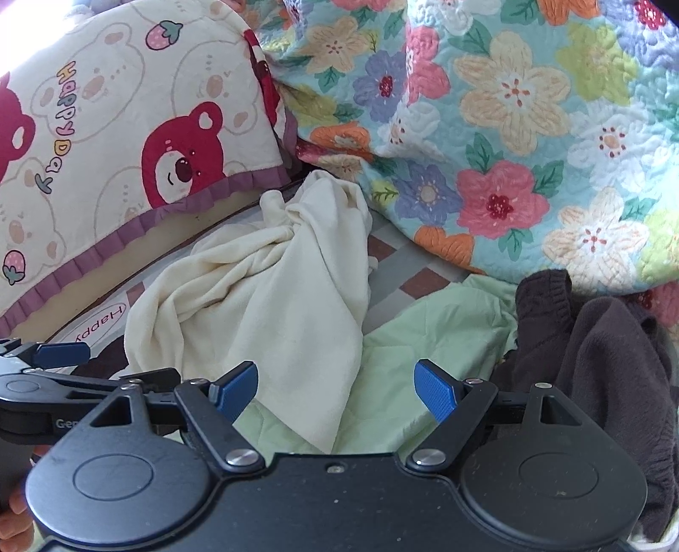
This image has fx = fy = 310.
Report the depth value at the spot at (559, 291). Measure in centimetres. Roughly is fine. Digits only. 28
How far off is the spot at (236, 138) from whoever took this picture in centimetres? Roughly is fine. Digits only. 58
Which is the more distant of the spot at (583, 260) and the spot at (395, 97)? spot at (395, 97)
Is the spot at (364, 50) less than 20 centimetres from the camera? no
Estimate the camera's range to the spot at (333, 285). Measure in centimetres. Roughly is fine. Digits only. 40
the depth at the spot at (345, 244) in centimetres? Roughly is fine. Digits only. 44
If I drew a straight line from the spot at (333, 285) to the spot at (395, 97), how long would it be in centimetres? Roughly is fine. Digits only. 37
